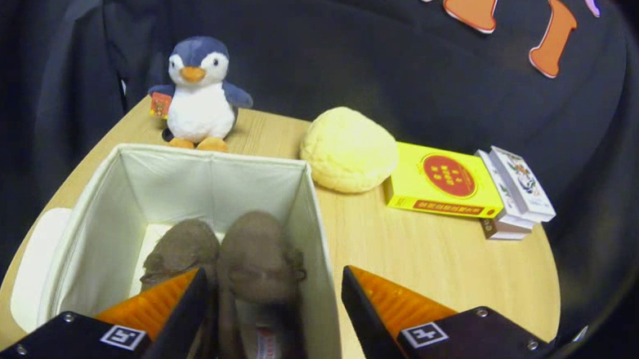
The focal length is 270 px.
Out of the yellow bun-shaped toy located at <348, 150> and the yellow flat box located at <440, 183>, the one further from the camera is the yellow flat box.
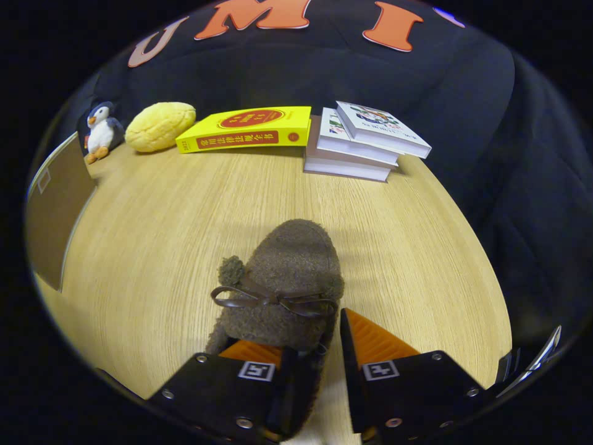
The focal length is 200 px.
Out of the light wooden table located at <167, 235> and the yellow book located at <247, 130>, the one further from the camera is the yellow book.
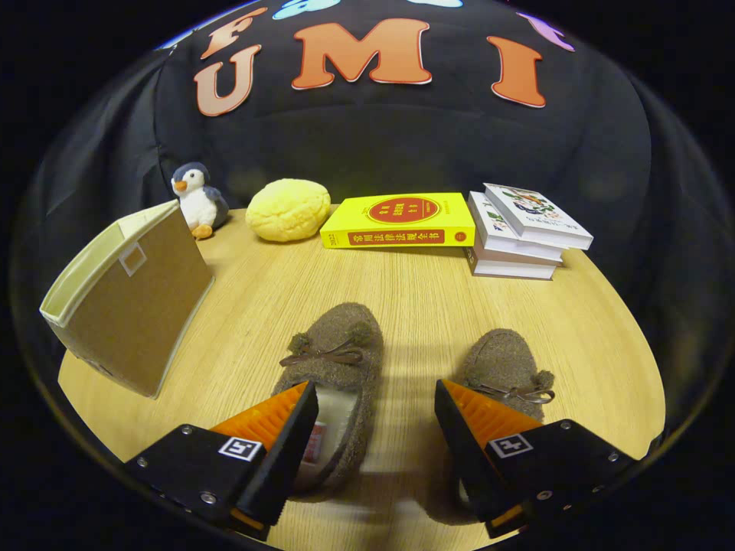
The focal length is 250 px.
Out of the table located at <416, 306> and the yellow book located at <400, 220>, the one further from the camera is the yellow book.
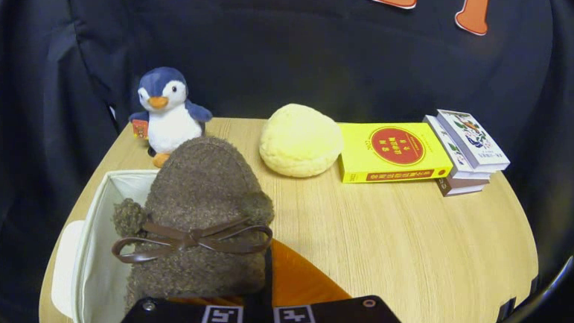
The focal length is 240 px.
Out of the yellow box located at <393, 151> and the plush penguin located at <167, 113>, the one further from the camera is the yellow box.
